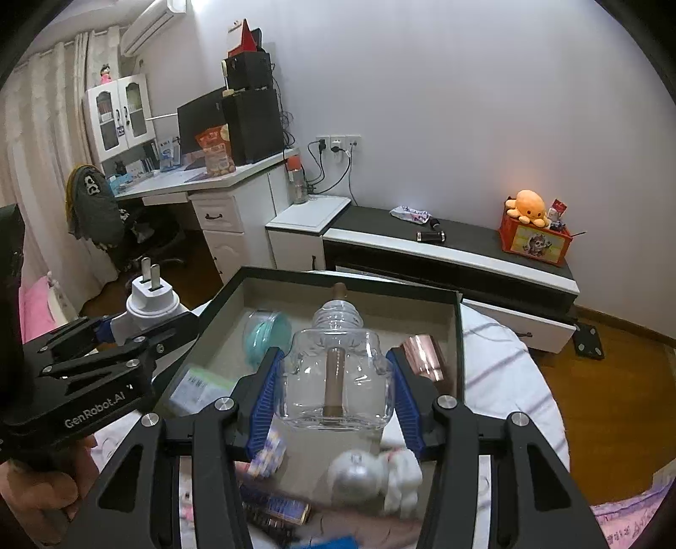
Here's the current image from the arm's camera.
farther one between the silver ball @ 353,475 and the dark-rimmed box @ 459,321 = the dark-rimmed box
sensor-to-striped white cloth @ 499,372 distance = 23.5 cm
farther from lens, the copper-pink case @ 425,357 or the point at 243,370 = the point at 243,370
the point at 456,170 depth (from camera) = 102.6 cm
